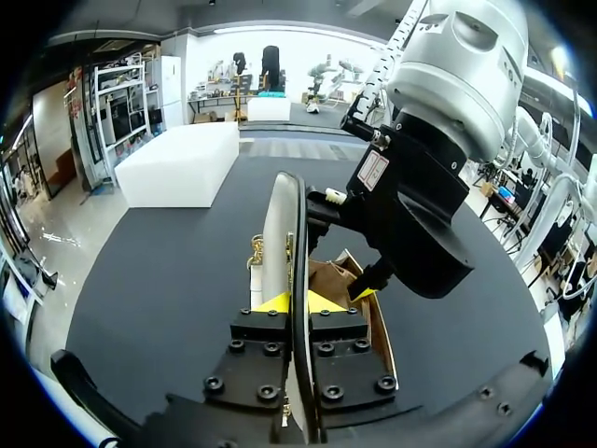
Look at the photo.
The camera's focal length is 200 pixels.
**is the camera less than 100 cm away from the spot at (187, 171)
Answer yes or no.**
yes

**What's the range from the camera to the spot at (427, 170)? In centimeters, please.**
10.0 cm

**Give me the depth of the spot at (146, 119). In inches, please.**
105.7 in

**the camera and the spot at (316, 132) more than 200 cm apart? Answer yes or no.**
no

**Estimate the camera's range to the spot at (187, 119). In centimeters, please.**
412.9 cm

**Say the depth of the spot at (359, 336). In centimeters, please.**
7.4 cm

